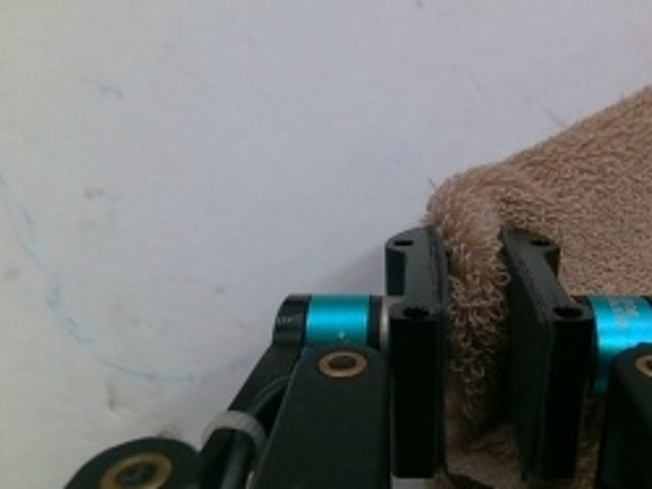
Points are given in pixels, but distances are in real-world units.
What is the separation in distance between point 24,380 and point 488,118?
130mm

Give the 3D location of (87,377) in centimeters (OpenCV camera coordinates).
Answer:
(-5.1, 2.9, 13.1)

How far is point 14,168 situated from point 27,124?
15mm

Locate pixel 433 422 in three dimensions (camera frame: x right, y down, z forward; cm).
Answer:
(1.5, 2.5, 7.7)

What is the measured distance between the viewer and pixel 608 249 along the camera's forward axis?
11.6cm

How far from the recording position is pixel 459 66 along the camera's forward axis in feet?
0.55

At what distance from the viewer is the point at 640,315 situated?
74mm

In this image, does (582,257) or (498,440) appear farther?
(582,257)

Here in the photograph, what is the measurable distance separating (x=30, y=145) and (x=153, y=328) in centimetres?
6.7

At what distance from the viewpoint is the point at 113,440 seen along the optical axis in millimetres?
124

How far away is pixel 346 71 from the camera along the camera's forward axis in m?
0.17

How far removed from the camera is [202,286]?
5.50 inches

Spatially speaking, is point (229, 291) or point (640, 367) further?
point (229, 291)

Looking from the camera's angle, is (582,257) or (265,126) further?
(265,126)

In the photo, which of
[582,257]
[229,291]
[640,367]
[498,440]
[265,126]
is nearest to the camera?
[640,367]

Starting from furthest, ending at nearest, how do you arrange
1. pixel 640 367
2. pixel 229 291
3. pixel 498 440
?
pixel 229 291, pixel 498 440, pixel 640 367

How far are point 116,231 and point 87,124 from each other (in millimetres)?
37

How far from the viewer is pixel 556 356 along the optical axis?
0.237 feet

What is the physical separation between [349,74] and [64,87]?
3.19 inches

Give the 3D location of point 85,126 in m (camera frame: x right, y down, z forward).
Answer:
(-0.065, -0.032, 0.166)

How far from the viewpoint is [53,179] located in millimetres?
159

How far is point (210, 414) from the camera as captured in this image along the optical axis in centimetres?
12.5

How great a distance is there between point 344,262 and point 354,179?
0.03 meters
